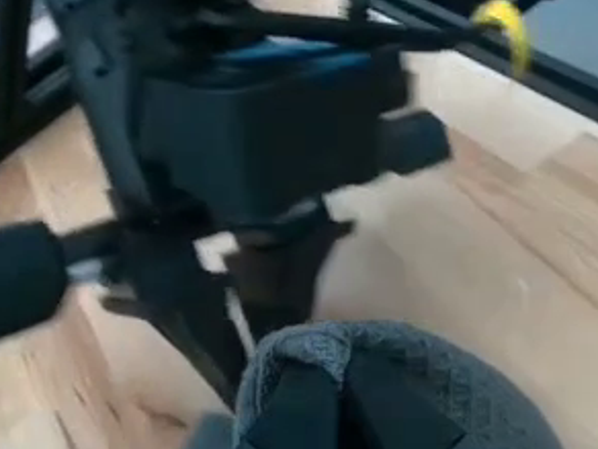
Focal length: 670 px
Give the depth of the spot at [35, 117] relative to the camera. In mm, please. 483
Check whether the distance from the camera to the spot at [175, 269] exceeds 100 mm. Yes.
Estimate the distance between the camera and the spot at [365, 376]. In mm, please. 90
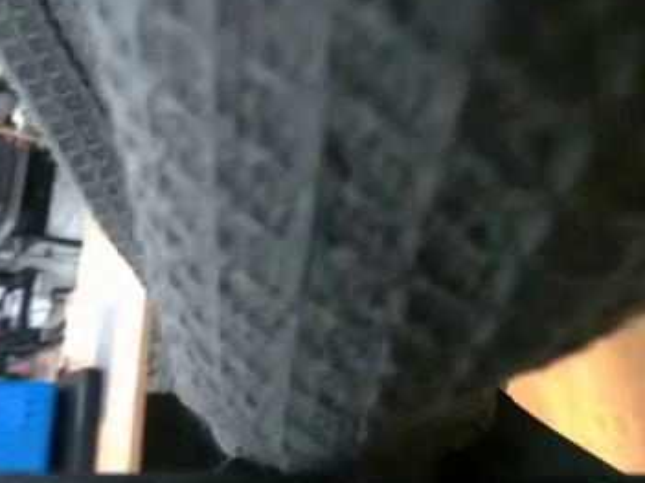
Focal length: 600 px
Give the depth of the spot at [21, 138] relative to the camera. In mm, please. 2275
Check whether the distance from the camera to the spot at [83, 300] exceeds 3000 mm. No.
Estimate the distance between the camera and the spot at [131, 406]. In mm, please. 1341
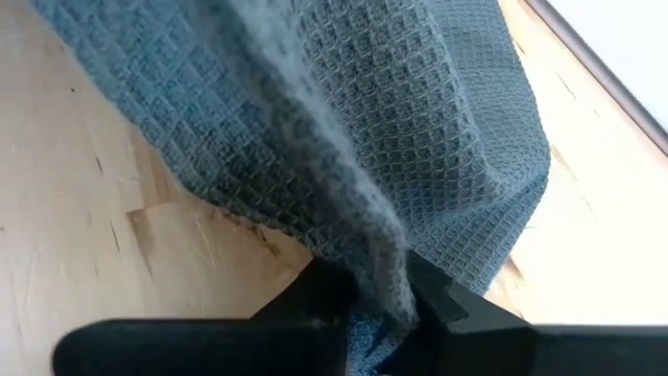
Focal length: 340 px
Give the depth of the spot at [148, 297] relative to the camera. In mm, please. 100
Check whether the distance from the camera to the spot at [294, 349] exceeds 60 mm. No.
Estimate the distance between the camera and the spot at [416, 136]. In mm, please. 89
